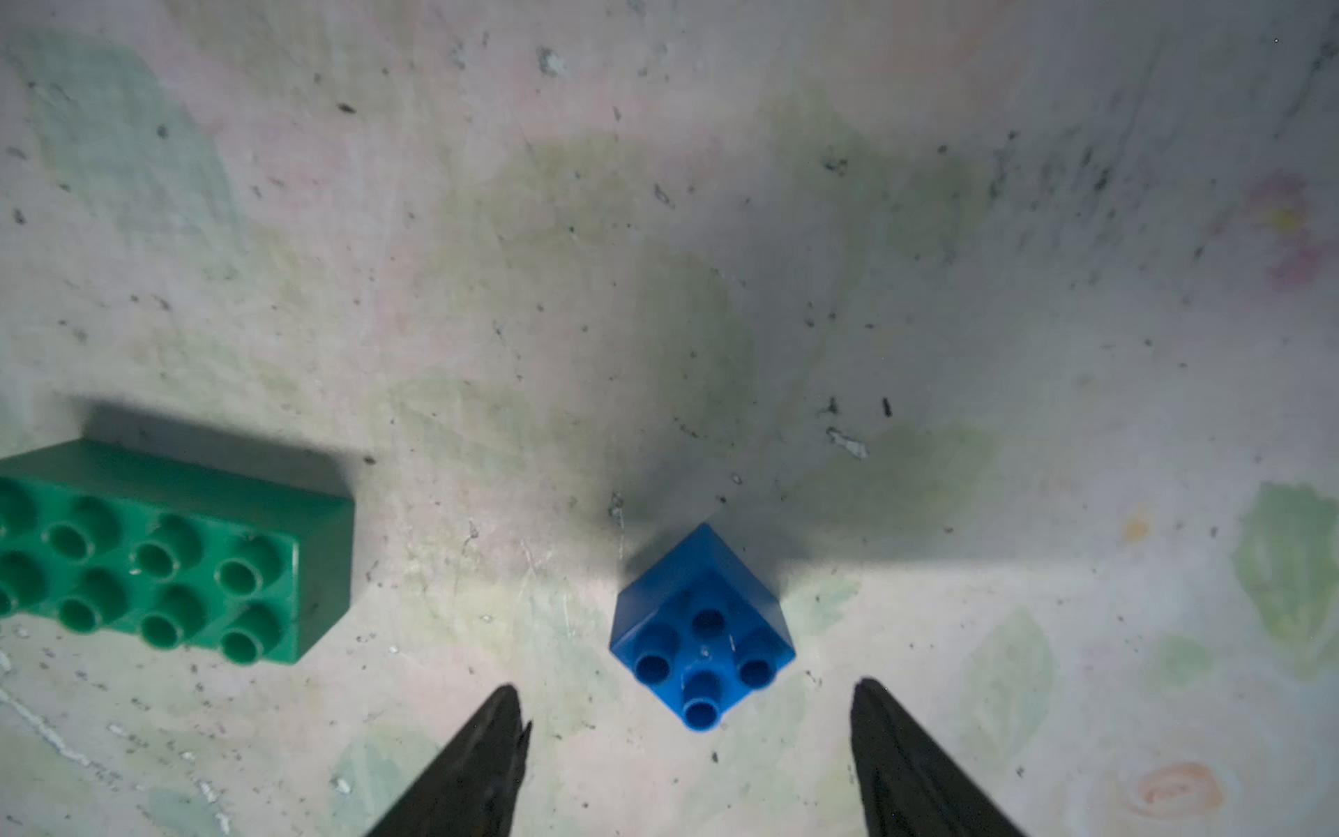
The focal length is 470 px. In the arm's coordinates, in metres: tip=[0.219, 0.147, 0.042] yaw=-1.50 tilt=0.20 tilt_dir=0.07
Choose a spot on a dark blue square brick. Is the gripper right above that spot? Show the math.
Dark blue square brick: pixel (702, 638)
Spot straight below the gripper: (679, 654)
Gap right in the picture ≈ 0.005 m
Gap up in the picture ≈ 0.004 m
Picture right, in the arm's axes = (cos(yaw), sin(yaw)) = (cos(-1.50), sin(-1.50)) = (0.071, -0.997)
Picture up, in the arm's axes = (-sin(yaw), cos(yaw)) = (0.997, 0.071)
Move = gap right × picture right + gap up × picture up = 0.005 × (0.071, -0.997) + 0.004 × (0.997, 0.071) = (0.004, -0.005) m
Goal = tip + move = (0.219, 0.147) + (0.004, -0.005) = (0.223, 0.142) m
Length of the move = √(0.004² + (-0.005)²) = 0.006 m
Lined up (within 0.02 m)? 0.006 < 0.02, so yes
